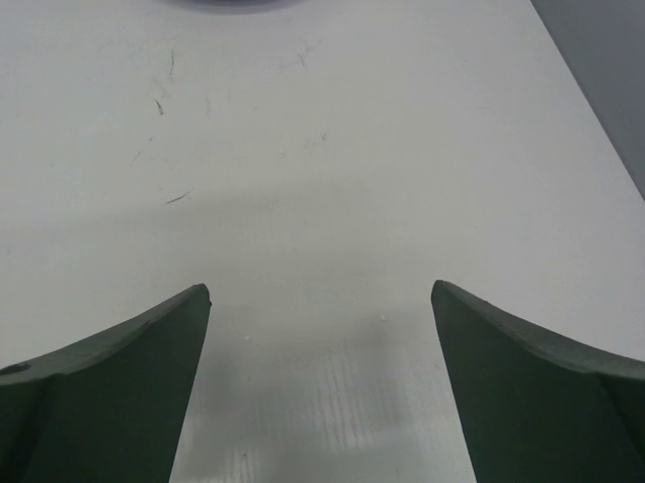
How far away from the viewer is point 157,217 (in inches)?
8.51

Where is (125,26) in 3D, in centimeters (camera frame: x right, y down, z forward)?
(-14.0, -15.5, 27.4)

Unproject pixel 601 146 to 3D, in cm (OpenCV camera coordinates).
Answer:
(18.7, -6.8, 26.2)

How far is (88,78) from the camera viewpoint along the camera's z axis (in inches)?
9.95

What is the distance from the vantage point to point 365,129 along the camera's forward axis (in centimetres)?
25.2

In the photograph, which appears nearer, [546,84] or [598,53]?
[546,84]

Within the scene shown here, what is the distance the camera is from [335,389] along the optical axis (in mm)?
187

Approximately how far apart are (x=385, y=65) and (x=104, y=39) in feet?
0.641

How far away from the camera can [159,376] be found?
0.105m

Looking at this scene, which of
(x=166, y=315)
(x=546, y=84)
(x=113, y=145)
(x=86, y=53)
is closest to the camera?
(x=166, y=315)

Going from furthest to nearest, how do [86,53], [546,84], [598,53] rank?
1. [598,53]
2. [546,84]
3. [86,53]

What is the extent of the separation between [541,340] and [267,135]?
199 mm

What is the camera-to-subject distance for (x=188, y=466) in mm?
170

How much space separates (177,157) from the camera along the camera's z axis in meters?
0.233

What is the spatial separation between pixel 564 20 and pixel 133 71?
13.82 inches

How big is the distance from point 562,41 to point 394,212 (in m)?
0.246

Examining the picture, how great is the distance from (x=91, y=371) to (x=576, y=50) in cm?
40.2

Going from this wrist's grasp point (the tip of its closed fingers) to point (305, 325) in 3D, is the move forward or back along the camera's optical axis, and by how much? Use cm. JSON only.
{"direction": "forward", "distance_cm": 4.9}

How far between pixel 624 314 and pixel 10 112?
0.376 metres

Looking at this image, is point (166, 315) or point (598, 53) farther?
point (598, 53)

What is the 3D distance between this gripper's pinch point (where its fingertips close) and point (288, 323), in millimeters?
56

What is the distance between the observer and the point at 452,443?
0.595 feet

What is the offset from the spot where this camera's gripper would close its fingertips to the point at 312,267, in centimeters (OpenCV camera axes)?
(-0.4, -0.7, 6.2)

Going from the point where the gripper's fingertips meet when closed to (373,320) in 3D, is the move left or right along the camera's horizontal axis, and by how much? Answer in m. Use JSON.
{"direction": "right", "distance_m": 0.027}

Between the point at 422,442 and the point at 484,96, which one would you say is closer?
the point at 422,442

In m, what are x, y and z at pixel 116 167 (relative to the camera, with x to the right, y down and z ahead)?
(-0.121, -0.046, 0.227)

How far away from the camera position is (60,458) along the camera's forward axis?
68 mm
